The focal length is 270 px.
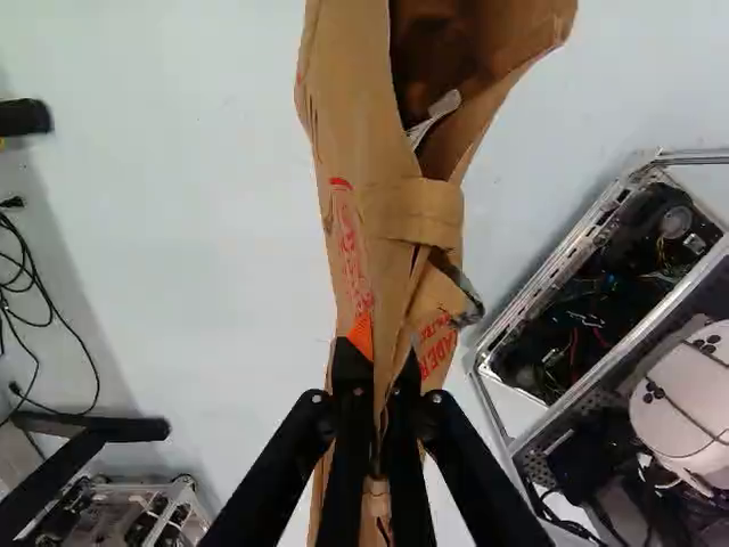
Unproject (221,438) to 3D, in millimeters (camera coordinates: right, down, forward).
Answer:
(-496, 496, 871)

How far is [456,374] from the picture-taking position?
2.476 feet

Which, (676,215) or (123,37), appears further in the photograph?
(123,37)

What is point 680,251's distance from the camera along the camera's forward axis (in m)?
0.457

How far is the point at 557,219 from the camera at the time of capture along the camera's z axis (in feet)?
1.934

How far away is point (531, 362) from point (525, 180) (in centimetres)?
37.9

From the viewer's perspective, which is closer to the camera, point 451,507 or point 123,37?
point 123,37

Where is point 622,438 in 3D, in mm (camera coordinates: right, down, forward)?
(300, 186, 321)

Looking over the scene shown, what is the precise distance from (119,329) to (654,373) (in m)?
1.117

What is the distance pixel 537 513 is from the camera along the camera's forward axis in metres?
0.334

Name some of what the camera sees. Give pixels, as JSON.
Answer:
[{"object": "pale scrap", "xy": [437, 113]}]

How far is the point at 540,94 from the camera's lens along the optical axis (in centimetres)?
50.7

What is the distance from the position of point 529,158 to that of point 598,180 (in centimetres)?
15.7

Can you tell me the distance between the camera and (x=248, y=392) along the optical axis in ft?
2.620

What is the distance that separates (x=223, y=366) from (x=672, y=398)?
895 millimetres

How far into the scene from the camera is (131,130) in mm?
561

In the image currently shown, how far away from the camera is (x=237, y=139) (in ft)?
1.832

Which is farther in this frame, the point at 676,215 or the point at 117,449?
the point at 117,449
